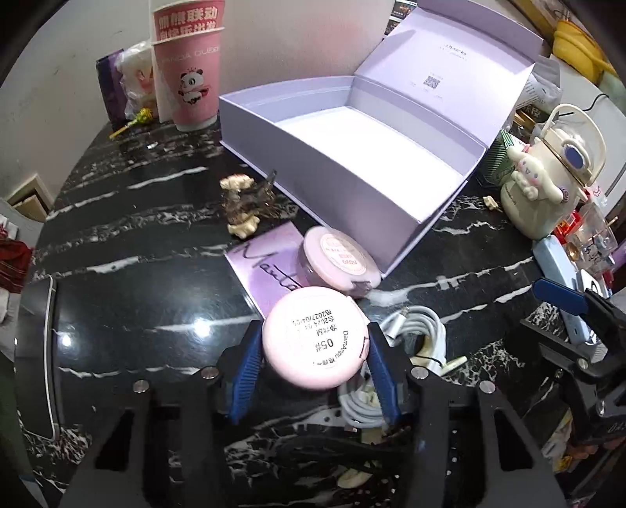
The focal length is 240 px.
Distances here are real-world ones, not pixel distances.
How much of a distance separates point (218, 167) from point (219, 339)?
0.17m

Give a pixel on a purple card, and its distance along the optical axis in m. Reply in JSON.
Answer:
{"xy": [270, 266], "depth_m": 0.142}

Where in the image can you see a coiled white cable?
(415, 336)

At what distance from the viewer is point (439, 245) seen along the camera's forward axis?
0.630ft

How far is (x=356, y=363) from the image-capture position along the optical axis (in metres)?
0.10

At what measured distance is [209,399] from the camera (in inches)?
2.51

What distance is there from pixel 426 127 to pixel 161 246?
1.096ft

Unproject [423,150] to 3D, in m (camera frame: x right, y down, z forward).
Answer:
(0.153, -0.156, 0.275)

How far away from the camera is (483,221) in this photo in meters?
0.22

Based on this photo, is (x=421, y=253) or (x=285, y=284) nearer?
(x=285, y=284)

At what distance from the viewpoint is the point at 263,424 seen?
10.9 centimetres

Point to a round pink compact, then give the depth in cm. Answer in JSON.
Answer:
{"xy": [315, 338], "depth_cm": 10.0}

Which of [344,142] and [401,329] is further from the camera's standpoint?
[344,142]

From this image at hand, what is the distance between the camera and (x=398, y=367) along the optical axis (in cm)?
8.1

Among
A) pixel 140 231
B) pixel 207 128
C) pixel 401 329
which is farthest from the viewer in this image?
pixel 207 128

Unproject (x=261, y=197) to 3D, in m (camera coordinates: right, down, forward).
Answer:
(-0.035, -0.046, 0.156)

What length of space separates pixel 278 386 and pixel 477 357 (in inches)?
5.76

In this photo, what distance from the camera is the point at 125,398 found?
0.178 ft

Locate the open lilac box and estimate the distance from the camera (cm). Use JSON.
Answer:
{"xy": [313, 164], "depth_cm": 15.2}

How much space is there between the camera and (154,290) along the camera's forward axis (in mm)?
139

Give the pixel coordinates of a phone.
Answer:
(37, 352)

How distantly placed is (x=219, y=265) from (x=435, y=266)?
0.545 feet
